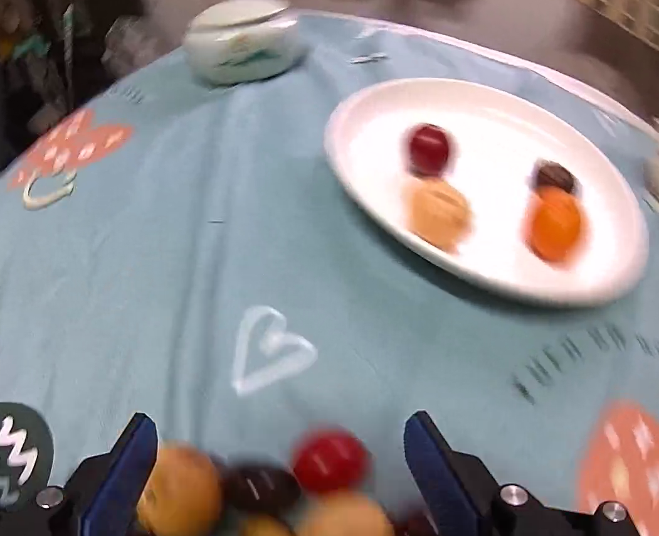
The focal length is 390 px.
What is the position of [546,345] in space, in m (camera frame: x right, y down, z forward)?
(0.129, 0.041, 0.198)

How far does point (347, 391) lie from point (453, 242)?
104 millimetres

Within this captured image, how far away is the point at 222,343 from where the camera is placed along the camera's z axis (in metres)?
0.20

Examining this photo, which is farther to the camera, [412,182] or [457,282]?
[412,182]

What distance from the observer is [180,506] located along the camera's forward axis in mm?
122

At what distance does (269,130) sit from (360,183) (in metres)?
0.12

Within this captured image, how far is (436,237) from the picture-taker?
0.706 feet

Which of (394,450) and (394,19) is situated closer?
(394,450)

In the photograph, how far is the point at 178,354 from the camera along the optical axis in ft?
0.64

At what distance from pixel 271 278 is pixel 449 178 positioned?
157 mm

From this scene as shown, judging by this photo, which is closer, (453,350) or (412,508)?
(412,508)

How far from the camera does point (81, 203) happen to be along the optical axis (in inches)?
10.76

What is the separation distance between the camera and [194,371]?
18.8 centimetres

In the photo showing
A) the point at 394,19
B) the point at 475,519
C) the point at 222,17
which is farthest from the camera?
the point at 394,19

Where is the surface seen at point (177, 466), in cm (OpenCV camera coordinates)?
(-6.0, 7.8, 13.0)

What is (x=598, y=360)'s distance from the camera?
0.19 meters

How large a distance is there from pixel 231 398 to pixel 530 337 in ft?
0.56

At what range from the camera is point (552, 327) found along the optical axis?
205 millimetres

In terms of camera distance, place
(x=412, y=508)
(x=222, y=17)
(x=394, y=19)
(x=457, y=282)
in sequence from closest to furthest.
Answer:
(x=412, y=508)
(x=457, y=282)
(x=222, y=17)
(x=394, y=19)

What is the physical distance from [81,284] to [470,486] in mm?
254

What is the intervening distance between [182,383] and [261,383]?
0.139 ft

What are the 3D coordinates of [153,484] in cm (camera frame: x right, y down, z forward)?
(-7.1, 8.8, 12.7)

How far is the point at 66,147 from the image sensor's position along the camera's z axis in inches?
12.96
